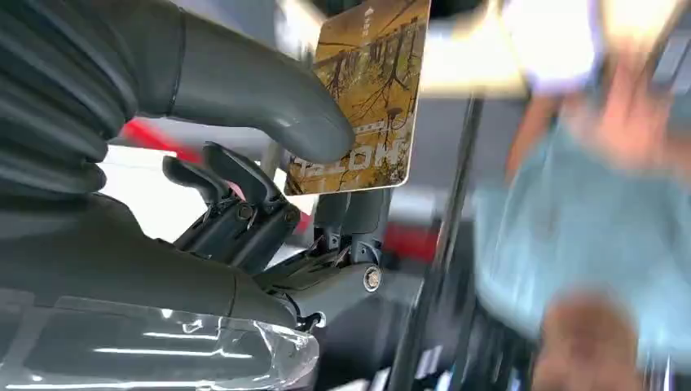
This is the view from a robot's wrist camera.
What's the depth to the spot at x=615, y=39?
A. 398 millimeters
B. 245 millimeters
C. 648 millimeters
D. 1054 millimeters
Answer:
A
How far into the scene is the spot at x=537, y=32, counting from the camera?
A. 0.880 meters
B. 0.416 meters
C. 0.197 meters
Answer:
B
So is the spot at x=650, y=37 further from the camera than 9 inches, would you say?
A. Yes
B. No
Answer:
A
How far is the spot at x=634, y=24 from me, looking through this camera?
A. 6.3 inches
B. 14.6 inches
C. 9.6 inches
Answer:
B
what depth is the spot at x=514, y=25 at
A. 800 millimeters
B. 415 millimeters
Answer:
B
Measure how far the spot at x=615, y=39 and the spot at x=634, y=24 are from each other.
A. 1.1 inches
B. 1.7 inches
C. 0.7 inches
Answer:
A
